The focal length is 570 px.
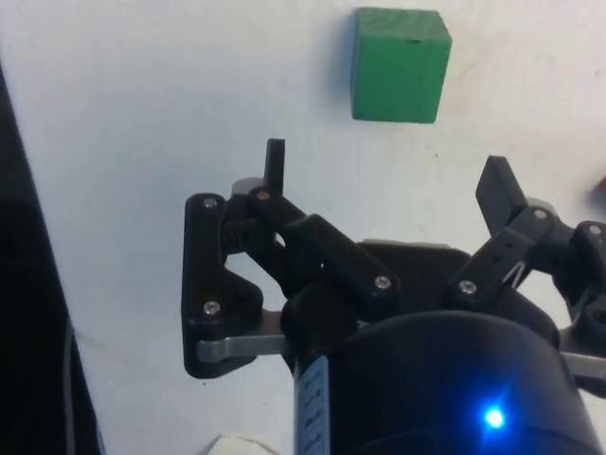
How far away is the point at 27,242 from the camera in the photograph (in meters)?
1.423

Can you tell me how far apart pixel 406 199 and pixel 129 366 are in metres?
0.327

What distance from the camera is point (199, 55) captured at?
372mm

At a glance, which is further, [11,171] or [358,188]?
[11,171]

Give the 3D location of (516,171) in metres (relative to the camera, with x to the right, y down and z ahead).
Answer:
(0.151, -0.048, 0.414)

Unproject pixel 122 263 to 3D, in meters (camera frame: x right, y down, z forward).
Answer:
(-0.154, 0.022, 0.488)

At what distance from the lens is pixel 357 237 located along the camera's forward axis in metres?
0.457

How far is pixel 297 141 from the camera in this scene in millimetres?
407

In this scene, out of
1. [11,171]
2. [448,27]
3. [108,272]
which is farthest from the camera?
[11,171]

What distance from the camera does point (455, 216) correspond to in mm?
441

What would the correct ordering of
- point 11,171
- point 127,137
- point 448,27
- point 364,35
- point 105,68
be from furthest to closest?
point 11,171, point 127,137, point 105,68, point 448,27, point 364,35

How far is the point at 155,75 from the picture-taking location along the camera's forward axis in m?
0.382

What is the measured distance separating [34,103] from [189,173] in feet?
0.372

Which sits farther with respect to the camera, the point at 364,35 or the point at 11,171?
the point at 11,171

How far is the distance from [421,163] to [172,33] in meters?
0.189

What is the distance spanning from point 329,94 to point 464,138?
0.324 ft

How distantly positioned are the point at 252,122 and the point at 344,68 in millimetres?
74

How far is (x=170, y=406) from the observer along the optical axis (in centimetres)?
61.2

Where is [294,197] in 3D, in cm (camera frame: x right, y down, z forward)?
(-0.8, -3.1, 43.7)

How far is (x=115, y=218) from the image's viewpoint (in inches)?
18.03

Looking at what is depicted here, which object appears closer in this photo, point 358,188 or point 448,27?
point 448,27

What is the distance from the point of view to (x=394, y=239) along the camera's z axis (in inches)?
18.00

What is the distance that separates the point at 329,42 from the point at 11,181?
4.141 ft
